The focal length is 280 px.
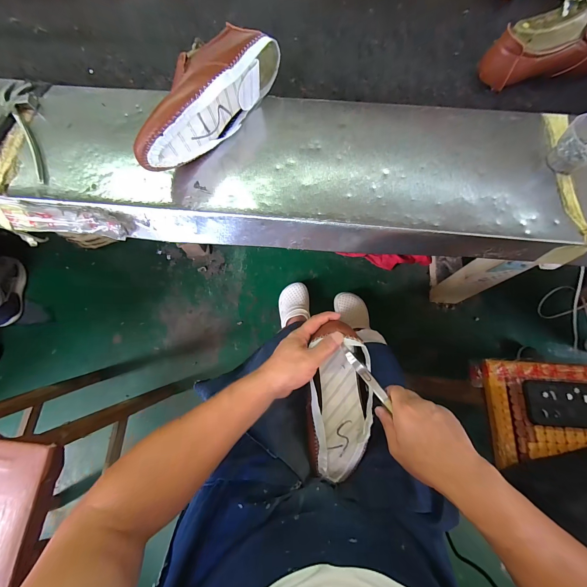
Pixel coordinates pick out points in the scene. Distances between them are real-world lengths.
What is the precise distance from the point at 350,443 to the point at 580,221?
43.8cm

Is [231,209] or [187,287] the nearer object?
[231,209]

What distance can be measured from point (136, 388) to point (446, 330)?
3.816ft

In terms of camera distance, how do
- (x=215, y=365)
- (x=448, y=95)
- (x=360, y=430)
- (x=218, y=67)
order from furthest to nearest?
(x=215, y=365), (x=448, y=95), (x=360, y=430), (x=218, y=67)

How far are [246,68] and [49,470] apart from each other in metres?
0.717

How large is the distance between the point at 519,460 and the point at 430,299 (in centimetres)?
60.5

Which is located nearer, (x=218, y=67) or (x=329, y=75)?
(x=218, y=67)

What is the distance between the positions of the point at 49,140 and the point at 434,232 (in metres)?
0.610

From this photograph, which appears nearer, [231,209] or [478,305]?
[231,209]

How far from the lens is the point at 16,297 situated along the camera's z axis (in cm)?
106.3

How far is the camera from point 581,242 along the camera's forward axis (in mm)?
356

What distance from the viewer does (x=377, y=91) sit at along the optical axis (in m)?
0.504

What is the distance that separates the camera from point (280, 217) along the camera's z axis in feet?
1.273

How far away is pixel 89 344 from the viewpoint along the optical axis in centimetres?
104.6

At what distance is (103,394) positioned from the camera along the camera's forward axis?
3.047 feet

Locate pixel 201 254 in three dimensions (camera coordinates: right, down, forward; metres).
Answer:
(-0.366, -0.157, 1.105)

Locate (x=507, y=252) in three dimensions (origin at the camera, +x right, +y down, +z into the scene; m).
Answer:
(0.298, -0.058, 0.388)

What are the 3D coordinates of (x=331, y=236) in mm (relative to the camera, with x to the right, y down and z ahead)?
(54, -81, 394)

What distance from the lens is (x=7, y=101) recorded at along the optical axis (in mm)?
445

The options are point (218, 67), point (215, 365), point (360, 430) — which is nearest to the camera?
point (218, 67)

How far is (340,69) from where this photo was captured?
0.521 metres

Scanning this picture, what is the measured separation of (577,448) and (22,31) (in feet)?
4.422

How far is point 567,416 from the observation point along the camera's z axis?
51.9 cm
